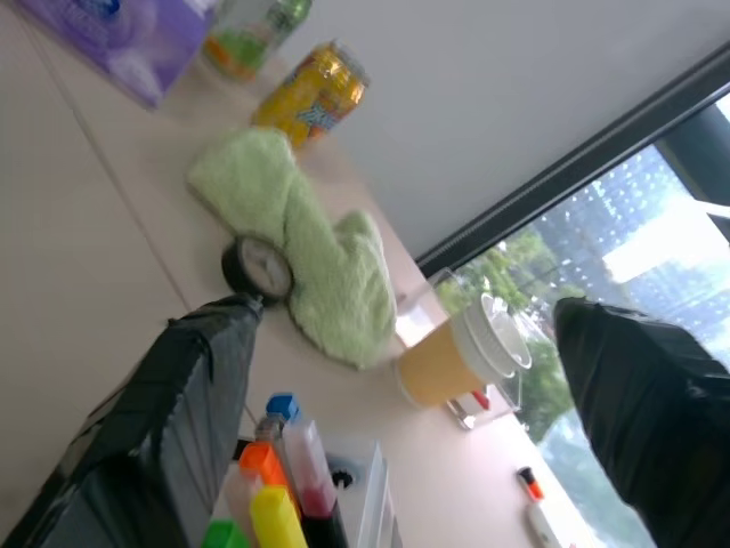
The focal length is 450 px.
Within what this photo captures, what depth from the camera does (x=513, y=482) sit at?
46.5 centimetres

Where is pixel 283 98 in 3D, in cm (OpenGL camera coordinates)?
(-6.7, 15.7, -40.0)

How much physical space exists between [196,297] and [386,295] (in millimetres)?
152

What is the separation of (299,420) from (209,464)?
0.090 metres

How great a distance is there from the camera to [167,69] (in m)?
0.296

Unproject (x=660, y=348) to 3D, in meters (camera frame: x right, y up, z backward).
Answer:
(0.047, -0.011, -0.069)

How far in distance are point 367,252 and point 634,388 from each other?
277 mm

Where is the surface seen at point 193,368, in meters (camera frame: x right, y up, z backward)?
(-0.024, -0.014, -0.065)

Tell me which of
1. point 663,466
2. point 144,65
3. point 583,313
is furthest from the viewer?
point 144,65

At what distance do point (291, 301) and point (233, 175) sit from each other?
9.4 centimetres

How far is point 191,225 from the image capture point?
11.31 inches

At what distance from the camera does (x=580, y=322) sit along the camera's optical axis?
0.299ft

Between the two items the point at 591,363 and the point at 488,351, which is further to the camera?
the point at 488,351

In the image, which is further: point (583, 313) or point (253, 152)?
point (253, 152)

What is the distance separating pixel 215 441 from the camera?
7.3 cm

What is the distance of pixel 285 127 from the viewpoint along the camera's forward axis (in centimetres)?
40.2

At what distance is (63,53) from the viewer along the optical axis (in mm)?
282

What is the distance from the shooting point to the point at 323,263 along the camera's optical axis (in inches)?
12.43

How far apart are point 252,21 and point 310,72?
0.079 m

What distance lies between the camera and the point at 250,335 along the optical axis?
3.77 inches

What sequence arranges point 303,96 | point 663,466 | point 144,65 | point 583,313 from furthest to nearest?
point 303,96, point 144,65, point 583,313, point 663,466

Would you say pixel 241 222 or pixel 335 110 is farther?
pixel 335 110

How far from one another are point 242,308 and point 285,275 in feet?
0.710
